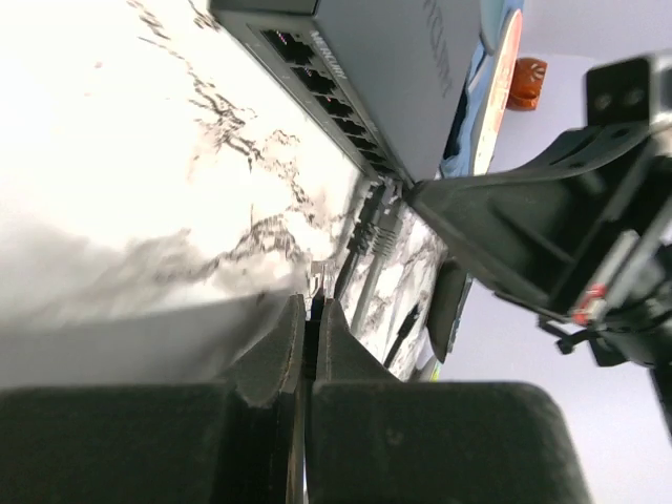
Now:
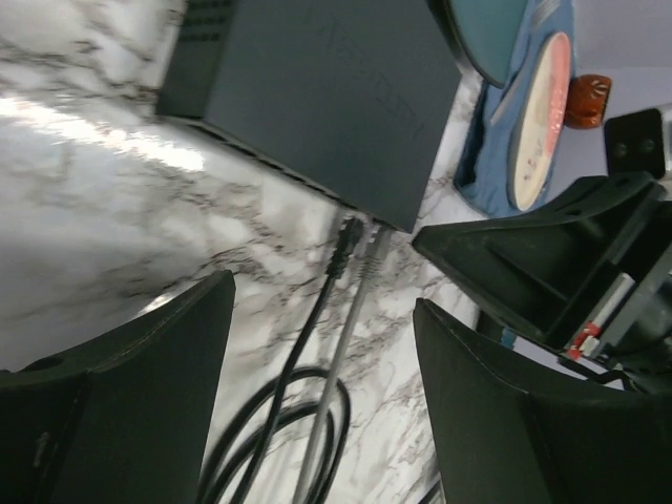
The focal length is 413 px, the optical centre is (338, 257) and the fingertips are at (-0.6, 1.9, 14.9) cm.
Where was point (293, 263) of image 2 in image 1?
[320, 236]
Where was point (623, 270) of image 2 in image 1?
[626, 226]
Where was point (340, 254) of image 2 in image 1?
[365, 226]
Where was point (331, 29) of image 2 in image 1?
out of view
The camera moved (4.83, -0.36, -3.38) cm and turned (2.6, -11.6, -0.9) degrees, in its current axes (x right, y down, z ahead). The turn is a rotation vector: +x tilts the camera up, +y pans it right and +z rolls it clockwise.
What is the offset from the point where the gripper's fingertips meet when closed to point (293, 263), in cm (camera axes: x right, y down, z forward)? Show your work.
In image 1: (320, 236)
Lens distortion: small
Corrected for the turn = (320, 236) rotated by (-2.6, 11.6, 0.9) degrees = (404, 255)
Disparity in x = 404 − 293 = 111 px
Pixels from centre = 404 − 338 = 66 px
Depth = (focal length × move right − pixels from centre × move ahead) / disparity = (413 × 4.83 − 66 × (-3.38)) / 111 = (1994.79 − (-223.08)) / 111 = 2217.87 / 111 = 20.0 cm
Right of the camera = (x − centre x) × depth / focal length = (293 − 338) × 20.0 / 413 = -2.2 cm
Down from the camera = (y − centre y) × depth / focal length = (263 − 257) × 20.0 / 413 = 0.3 cm
Offset = (right, down, depth) − fingertips = (-2.2, 0.3, 20.0) − (-0.6, 1.9, 14.9) = (-1.6, -1.6, 5.1) cm
Would the fingertips close on that exact spot? no
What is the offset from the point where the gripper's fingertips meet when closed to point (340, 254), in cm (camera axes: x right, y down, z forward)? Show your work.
In image 1: (365, 226)
Lens distortion: small
Corrected for the turn = (365, 226) rotated by (-2.6, 11.6, 0.9) degrees = (451, 245)
Disparity in x = 451 − 340 = 111 px
Pixels from centre = 451 − 338 = 113 px
Depth = (focal length × move right − pixels from centre × move ahead) / disparity = (413 × 4.83 − 113 × (-3.38)) / 111 = (1994.79 − (-381.94)) / 111 = 2376.73 / 111 = 21.4 cm
Right of the camera = (x − centre x) × depth / focal length = (340 − 338) × 21.4 / 413 = 0.1 cm
Down from the camera = (y − centre y) × depth / focal length = (254 − 257) × 21.4 / 413 = -0.2 cm
Offset = (right, down, depth) − fingertips = (0.1, -0.2, 21.4) − (-0.6, 1.9, 14.9) = (0.7, -2.1, 6.5) cm
Would the fingertips close on that exact spot? no
